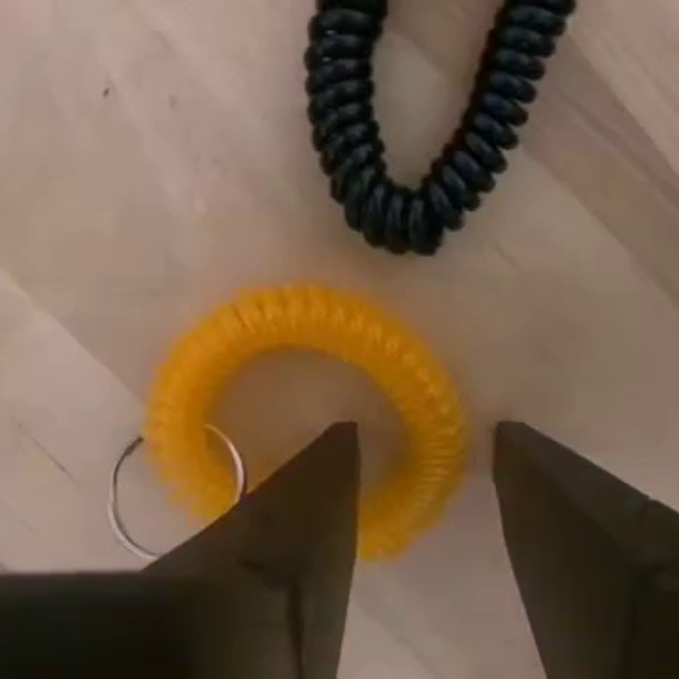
(1) Starting above the black keychain at x=429, y=114, does the gripper need to move right in the image to reach the orange spring keychain at x=289, y=408?
A: no
B: yes
Solution: A
(2) If you scanned the image starting at its left edge, which would you reach last, the orange spring keychain at x=289, y=408 or the black keychain at x=429, y=114?
A: the orange spring keychain
B: the black keychain
Solution: B
